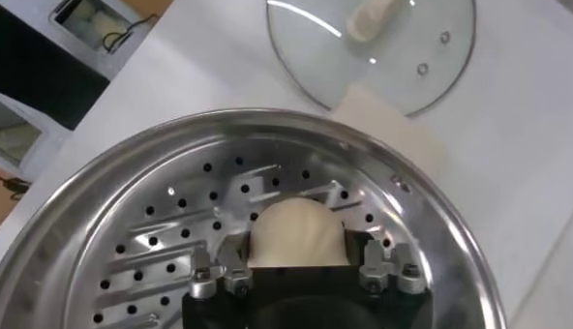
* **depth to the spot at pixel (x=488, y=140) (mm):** 425
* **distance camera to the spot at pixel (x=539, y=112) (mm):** 432
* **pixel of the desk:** (x=539, y=180)
